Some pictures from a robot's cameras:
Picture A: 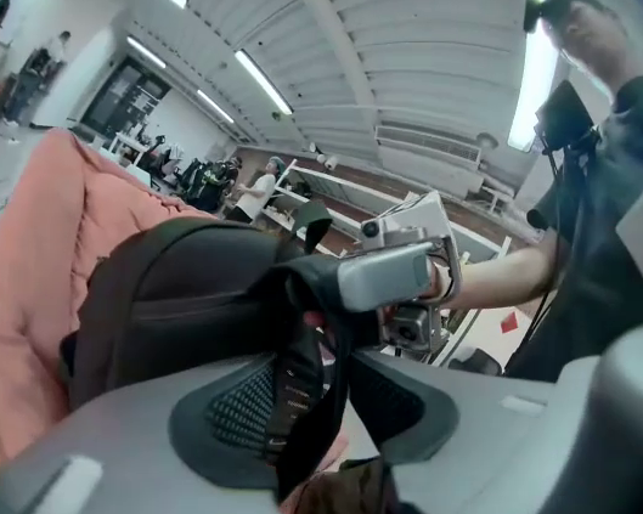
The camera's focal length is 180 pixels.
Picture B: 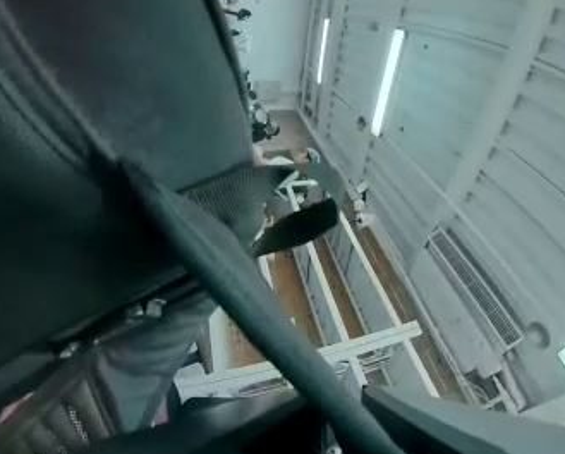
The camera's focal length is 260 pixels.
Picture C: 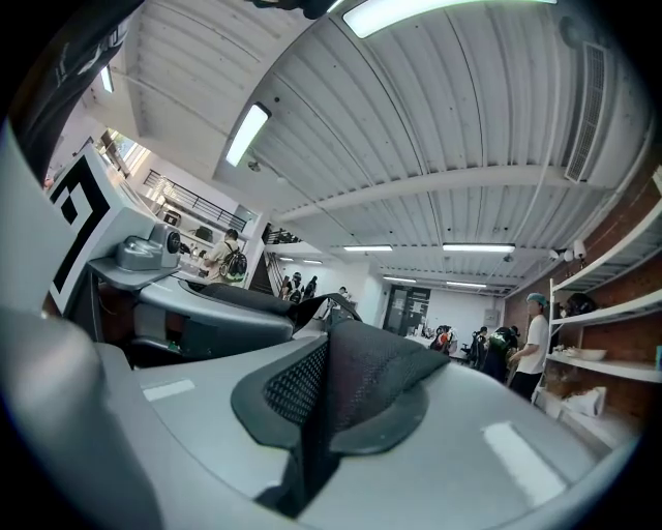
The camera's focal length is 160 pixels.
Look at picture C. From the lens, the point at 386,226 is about 3.27 meters away.
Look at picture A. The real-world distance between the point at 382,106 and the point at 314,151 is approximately 1.30 meters.
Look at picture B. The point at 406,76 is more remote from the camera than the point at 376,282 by 0.84 meters.
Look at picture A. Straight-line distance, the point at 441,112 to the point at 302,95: 2.22 meters.
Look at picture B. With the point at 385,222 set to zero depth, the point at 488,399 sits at -2.26 meters.
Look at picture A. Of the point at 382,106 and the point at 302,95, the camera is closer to the point at 382,106.
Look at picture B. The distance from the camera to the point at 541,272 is 1.34 meters.
